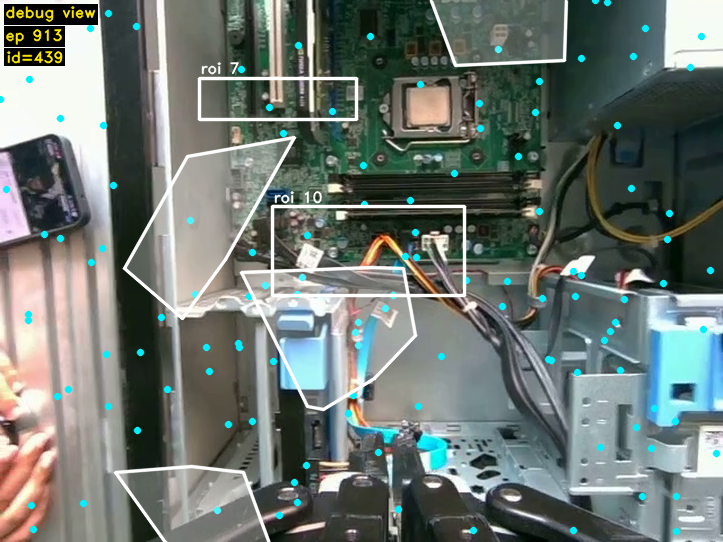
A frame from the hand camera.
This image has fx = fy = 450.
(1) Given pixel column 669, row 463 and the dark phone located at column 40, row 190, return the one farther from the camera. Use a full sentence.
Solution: Of pixel column 669, row 463 and the dark phone located at column 40, row 190, the more distant from the viewpoint is the dark phone located at column 40, row 190.
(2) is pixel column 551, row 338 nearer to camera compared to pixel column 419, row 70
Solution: yep
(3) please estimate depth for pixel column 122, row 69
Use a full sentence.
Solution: Relative to the camera, pixel column 122, row 69 sits at a depth of 7.9 inches.
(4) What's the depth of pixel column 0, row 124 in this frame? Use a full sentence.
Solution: The distance from the camera to pixel column 0, row 124 comes out to 14.9 inches.
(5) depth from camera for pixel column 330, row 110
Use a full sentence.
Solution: Pixel column 330, row 110 is at a depth of 13.1 inches.
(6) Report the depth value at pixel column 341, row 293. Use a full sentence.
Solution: From the look of it, pixel column 341, row 293 is 12.3 inches from the camera.
